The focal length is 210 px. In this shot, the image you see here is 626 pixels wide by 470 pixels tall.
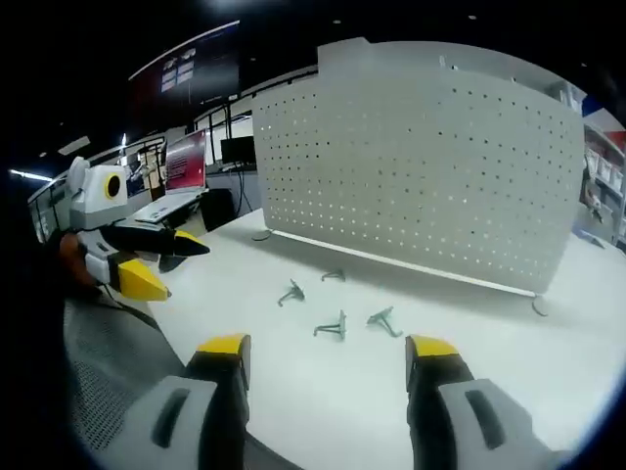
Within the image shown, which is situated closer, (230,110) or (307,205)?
(307,205)

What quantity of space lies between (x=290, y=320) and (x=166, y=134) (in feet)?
18.930

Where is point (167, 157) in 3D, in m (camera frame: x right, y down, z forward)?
(-0.733, -0.387, 0.700)

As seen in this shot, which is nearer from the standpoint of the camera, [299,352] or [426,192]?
[299,352]

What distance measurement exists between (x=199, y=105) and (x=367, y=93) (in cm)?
58.7

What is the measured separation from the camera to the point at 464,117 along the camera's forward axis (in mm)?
220

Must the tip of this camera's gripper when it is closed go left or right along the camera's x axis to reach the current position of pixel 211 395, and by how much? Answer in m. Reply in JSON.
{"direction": "left", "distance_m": 0.052}

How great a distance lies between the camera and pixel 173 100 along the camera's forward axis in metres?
0.469

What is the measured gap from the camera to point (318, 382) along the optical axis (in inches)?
7.74

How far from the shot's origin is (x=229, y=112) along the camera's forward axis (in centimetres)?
403.4

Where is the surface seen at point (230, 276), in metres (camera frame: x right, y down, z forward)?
(-0.194, 0.075, 0.388)

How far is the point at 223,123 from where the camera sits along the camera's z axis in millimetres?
4160

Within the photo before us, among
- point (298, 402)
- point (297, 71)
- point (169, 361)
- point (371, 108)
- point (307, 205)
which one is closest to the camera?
point (298, 402)

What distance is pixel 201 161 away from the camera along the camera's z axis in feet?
2.039

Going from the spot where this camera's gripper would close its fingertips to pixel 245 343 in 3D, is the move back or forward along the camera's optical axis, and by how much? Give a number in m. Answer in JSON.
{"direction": "back", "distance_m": 0.033}

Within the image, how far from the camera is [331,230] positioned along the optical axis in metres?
0.451

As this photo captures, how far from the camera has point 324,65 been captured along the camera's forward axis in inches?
84.82

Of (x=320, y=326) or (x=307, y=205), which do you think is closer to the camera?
(x=320, y=326)

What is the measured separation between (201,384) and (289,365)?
19.1 cm

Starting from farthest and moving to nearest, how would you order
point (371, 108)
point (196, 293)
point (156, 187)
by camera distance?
point (156, 187) > point (196, 293) > point (371, 108)

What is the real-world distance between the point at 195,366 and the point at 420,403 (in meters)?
0.096

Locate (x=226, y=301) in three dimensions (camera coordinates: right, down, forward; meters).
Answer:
(-0.173, 0.108, 0.324)

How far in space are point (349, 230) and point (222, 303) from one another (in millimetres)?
285

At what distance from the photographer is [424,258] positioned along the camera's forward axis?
0.360m

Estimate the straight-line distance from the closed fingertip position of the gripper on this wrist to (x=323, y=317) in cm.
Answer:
17.4

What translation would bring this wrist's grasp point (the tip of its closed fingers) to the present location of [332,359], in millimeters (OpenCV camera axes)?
(-2, 92, 97)

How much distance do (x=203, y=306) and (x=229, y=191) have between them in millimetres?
2465
